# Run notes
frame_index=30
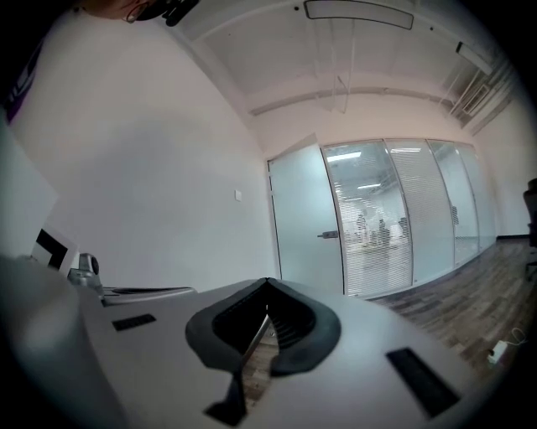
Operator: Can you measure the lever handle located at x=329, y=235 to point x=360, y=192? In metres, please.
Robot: 0.85 meters
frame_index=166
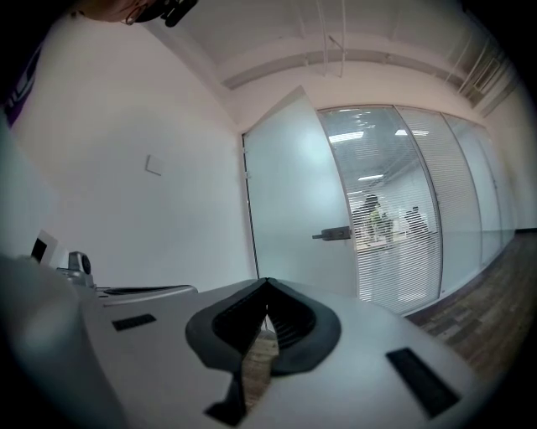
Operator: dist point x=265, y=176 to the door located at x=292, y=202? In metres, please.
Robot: 0.40 meters
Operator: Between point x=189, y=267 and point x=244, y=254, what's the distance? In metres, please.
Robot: 0.60 meters
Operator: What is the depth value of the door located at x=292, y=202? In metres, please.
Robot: 0.93 meters
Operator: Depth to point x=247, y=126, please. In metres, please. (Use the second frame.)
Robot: 1.37 meters
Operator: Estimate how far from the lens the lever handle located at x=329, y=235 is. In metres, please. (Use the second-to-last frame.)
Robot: 1.31 meters
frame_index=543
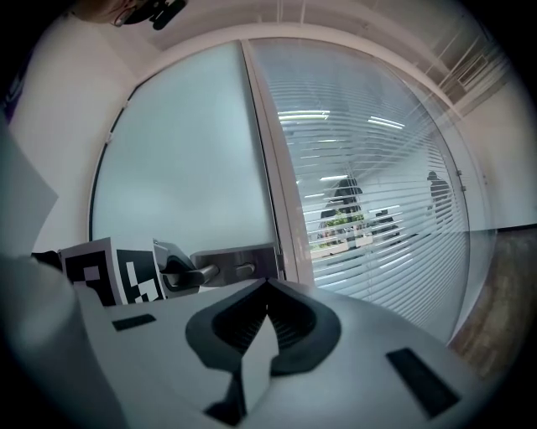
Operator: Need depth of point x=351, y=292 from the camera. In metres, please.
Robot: 0.24 meters
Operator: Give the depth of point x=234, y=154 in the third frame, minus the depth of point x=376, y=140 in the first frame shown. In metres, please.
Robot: -1.19 meters
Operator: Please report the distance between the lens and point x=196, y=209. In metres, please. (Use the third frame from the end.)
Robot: 0.65 meters
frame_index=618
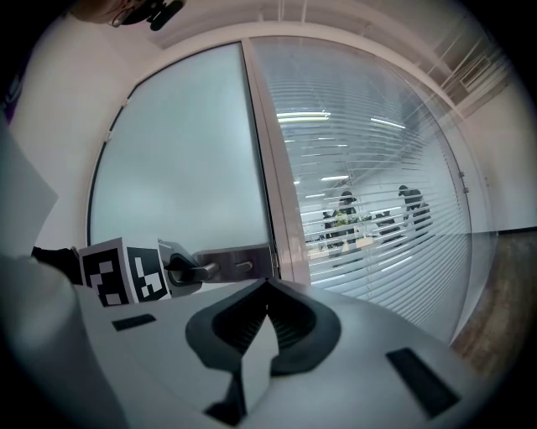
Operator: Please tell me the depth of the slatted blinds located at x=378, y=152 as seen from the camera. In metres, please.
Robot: 0.28 meters
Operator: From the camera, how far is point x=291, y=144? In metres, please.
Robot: 0.27 meters
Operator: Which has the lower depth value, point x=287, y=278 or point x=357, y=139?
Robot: point x=287, y=278
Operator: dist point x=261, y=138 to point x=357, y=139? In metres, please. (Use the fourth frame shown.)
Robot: 0.27 meters
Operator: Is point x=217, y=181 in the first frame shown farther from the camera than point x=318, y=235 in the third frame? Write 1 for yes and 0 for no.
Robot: 1
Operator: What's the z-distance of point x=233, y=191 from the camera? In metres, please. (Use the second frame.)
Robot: 1.14 meters
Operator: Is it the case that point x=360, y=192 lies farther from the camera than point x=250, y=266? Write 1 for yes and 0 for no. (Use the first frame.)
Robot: 1
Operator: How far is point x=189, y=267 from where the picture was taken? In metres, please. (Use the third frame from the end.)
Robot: 0.58 meters
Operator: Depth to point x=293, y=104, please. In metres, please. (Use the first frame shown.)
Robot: 1.99 meters
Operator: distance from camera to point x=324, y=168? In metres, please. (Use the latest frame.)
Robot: 0.27 meters
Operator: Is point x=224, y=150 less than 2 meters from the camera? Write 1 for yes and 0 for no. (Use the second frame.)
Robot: 1
